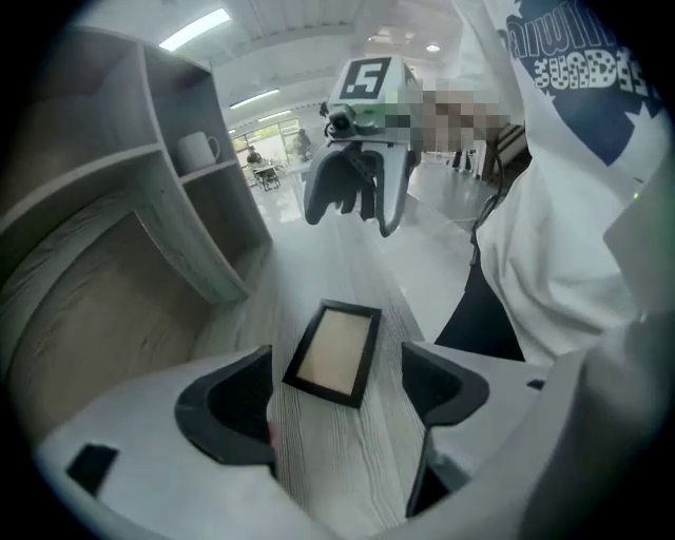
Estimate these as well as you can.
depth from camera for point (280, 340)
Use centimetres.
25.5 centimetres
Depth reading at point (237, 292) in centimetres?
33.0 centimetres
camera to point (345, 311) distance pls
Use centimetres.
27.6 centimetres
